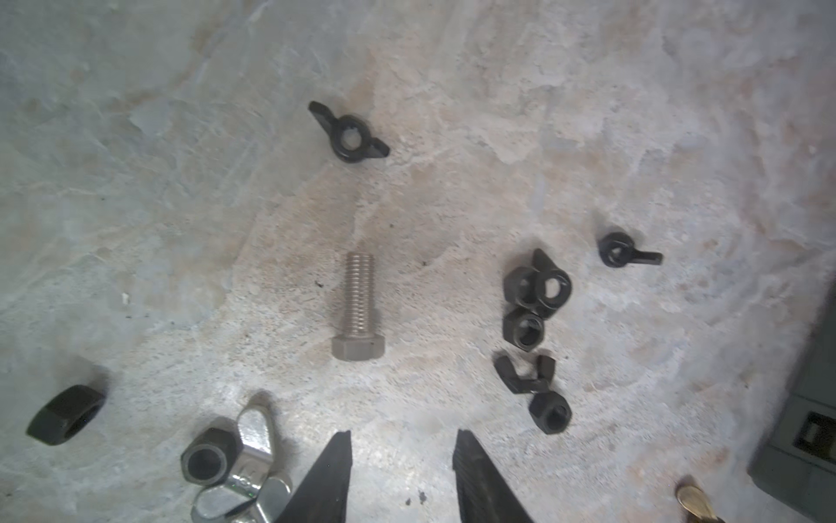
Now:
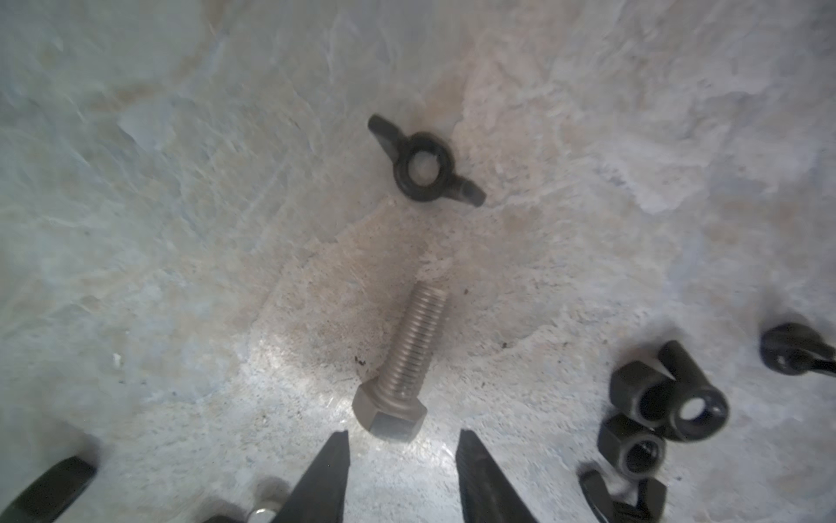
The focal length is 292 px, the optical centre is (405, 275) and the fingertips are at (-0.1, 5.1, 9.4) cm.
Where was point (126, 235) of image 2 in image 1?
[134, 198]
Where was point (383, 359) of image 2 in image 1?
[336, 282]
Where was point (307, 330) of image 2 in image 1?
[276, 262]
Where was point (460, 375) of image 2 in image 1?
[395, 289]
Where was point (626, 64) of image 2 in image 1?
[474, 70]
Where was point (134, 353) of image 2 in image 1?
[140, 291]
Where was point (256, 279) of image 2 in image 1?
[236, 226]
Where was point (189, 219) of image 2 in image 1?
[183, 185]
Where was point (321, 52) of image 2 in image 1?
[274, 68]
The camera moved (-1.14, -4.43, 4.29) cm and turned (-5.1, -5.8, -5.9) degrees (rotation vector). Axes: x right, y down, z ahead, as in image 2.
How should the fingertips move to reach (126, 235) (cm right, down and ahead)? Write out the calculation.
Match in image 1: (134, 198)
Lens distortion: small
Corrected for the turn = (134, 198) rotated by (5.1, 5.8, 5.9) degrees = (187, 152)
Parallax in y = 152 - 235 = -83 px
Pixels from centre = 152 - 275 = -123 px
Depth = (focal length * move down - pixels from centre * move ahead) / parallax = (292 * (-4.43) - (-123) * 4.29) / (-83) = (-1293.56 - (-527.67)) / (-83) = -765.89 / (-83) = 9.2 cm
Right of the camera = (x - centre x) * depth / focal length = (126 - 405) * 9.2 / 292 = -8.8 cm
Down from the camera = (y - centre y) * depth / focal length = (235 - 275) * 9.2 / 292 = -1.3 cm
Offset = (right, down, depth) - fingertips = (-8.8, -1.3, 9.2) - (-0.1, 5.1, 9.4) = (-8.7, -6.4, -0.2) cm
Would closing now pinch that exact spot? no
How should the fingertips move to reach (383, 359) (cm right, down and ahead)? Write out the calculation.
Match in image 1: (336, 282)
Lens distortion: small
Corrected for the turn = (336, 282) rotated by (5.1, 5.8, 5.9) degrees = (367, 251)
Parallax in y = 251 - 359 = -108 px
Pixels from centre = 251 - 275 = -24 px
Depth = (focal length * move down - pixels from centre * move ahead) / parallax = (292 * (-4.43) - (-24) * 4.29) / (-108) = (-1293.56 - (-102.96)) / (-108) = -1190.6 / (-108) = 11.0 cm
Right of the camera: about -0.8 cm
Down from the camera: about 2.9 cm
Offset = (right, down, depth) - fingertips = (-0.8, 2.9, 11.0) - (-0.1, 5.1, 9.4) = (-0.7, -2.2, 1.6) cm
Would closing now pinch that exact spot? no
